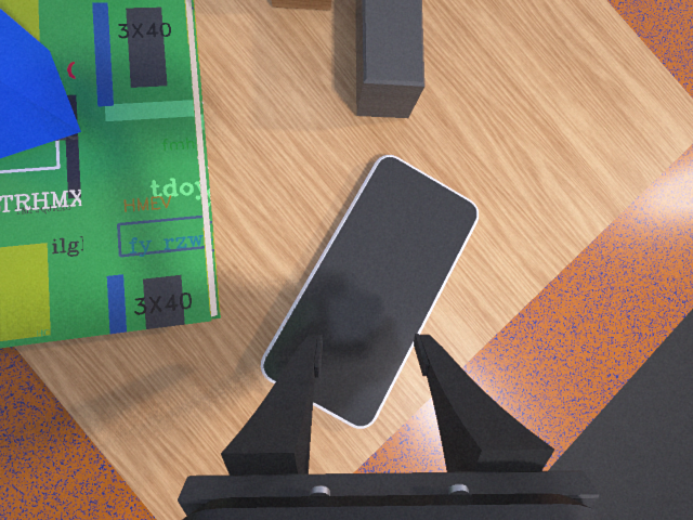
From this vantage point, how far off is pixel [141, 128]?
6.0 inches
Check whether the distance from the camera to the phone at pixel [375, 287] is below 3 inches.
no
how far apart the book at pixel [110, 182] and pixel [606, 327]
12.1 inches
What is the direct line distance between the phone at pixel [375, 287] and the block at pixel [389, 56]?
4.9 inches
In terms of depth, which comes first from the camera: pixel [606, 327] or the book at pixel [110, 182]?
the book at pixel [110, 182]
